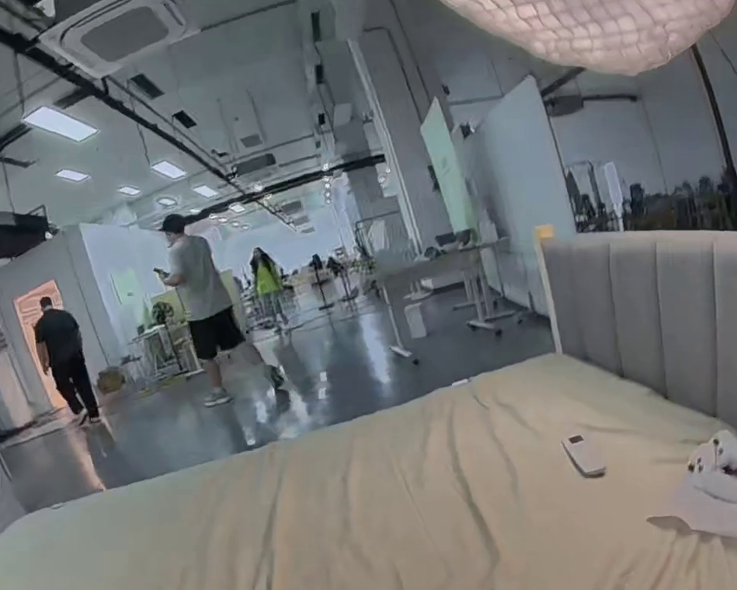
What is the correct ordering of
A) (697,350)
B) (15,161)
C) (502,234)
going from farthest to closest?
(15,161) → (502,234) → (697,350)

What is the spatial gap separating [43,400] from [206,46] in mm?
6562

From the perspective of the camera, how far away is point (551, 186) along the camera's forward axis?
285.1 cm

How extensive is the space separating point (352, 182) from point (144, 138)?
365.9cm

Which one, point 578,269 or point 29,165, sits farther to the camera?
point 29,165

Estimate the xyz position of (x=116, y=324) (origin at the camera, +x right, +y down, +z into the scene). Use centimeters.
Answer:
(-407.5, 31.4, 640.7)

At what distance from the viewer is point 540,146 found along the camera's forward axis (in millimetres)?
2806

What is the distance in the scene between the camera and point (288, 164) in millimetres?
7758

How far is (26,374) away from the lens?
614.8cm

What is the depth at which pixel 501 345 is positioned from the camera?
127.67 inches

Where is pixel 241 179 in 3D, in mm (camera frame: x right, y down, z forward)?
(-2208, -2129, 7630)

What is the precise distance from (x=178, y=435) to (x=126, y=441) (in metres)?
0.771

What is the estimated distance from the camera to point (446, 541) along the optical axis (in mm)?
594

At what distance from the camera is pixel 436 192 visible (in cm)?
619.9

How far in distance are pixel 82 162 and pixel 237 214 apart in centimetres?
294.0

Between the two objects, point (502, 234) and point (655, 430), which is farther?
point (502, 234)

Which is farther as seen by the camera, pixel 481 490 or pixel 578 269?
pixel 578 269

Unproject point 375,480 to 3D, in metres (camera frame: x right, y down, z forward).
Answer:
(0.018, 0.373, 0.838)

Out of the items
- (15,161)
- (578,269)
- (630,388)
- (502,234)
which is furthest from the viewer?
(15,161)

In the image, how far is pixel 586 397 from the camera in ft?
3.053

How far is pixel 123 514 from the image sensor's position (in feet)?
3.091

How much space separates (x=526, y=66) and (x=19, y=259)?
946.6 centimetres

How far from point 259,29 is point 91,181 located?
12.498 ft
